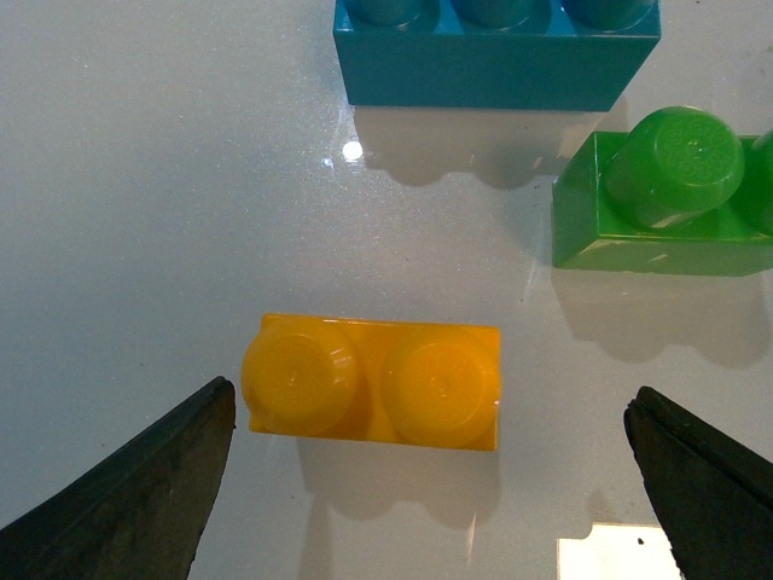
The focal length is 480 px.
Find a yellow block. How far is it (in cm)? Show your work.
Pixel: (414, 383)
Edges: (241, 372), (500, 389)
Size in the image = √((500 - 241)² + (389 - 372)²) = 260 px
True size ≈ 5.5 cm
Distance = focal length × true size / size in the image = 480 × 5.5 / 260 = 10.2 cm
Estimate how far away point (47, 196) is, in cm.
18.3
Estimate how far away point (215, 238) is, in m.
0.17
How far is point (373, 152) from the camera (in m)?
0.18
